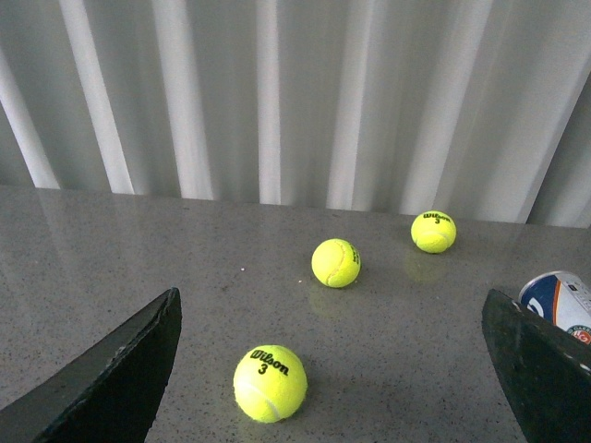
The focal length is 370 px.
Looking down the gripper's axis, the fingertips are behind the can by 7.9in.
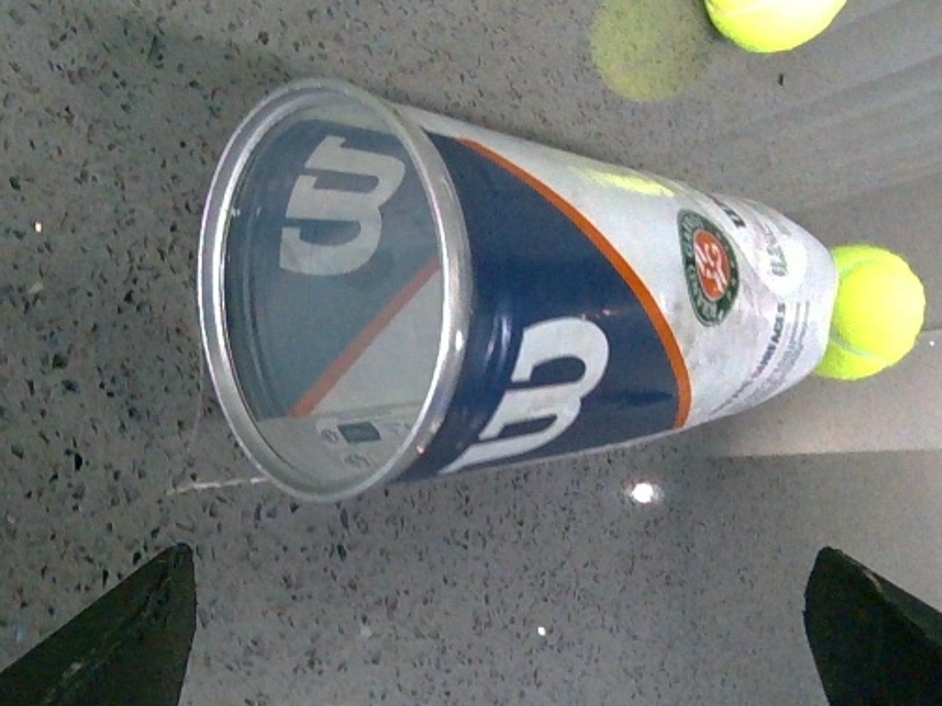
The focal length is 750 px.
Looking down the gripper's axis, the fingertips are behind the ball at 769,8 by 12.0in.
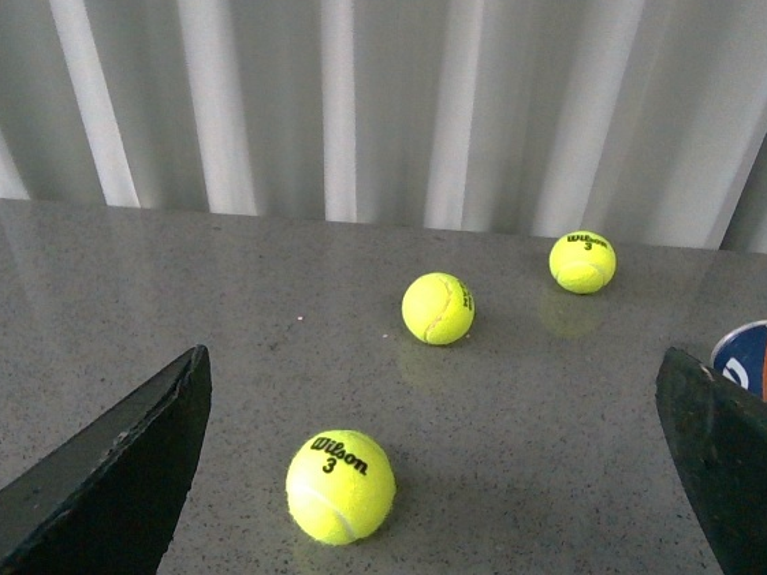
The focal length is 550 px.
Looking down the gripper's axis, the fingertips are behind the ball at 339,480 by 5.3in.
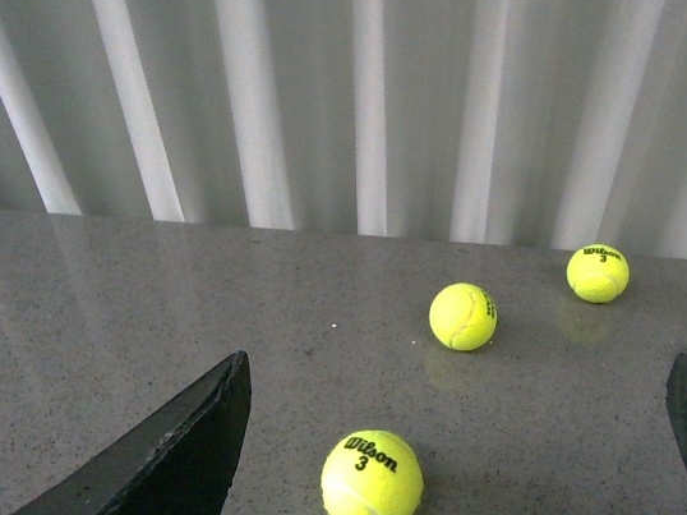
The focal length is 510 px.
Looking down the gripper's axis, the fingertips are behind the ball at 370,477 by 5.3in.
